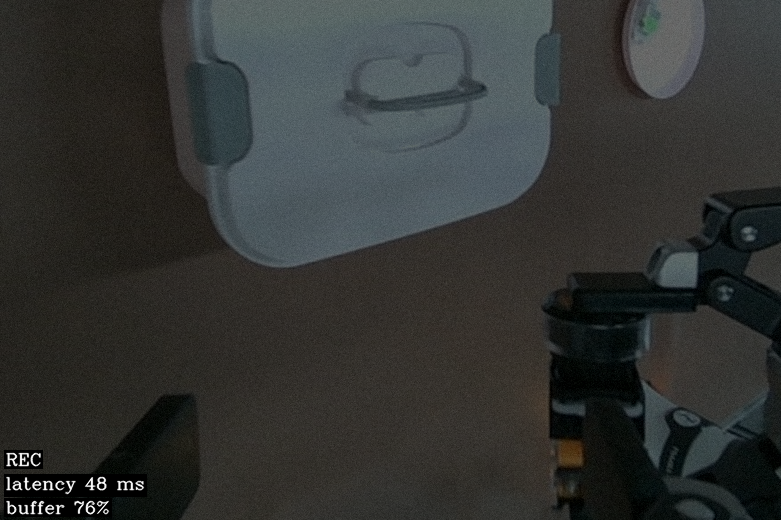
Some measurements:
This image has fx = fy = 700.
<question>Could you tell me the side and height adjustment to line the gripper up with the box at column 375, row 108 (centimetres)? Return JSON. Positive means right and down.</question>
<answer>{"right_cm": -3.2, "down_cm": -8.1}</answer>
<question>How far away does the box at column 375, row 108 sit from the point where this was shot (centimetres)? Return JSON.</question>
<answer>{"answer_cm": 50.0}</answer>
